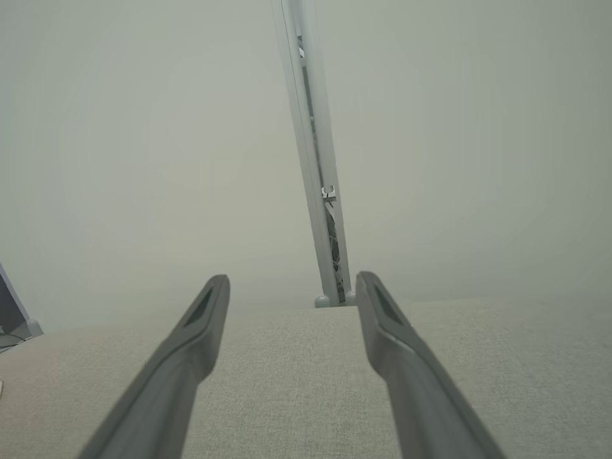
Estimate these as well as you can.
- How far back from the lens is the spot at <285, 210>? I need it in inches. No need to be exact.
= 28
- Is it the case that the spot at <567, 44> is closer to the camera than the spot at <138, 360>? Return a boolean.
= False
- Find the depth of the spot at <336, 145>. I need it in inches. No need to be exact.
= 26
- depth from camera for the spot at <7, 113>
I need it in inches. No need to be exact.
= 29
